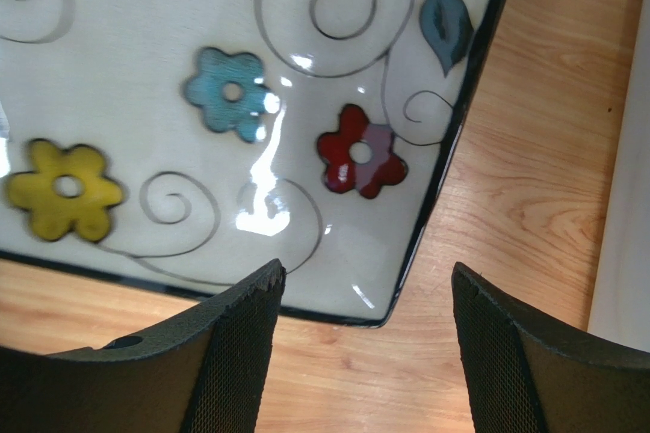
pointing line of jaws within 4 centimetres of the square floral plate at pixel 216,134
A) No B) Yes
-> A
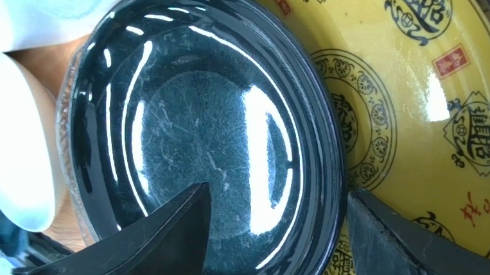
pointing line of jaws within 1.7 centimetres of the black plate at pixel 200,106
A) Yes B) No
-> B
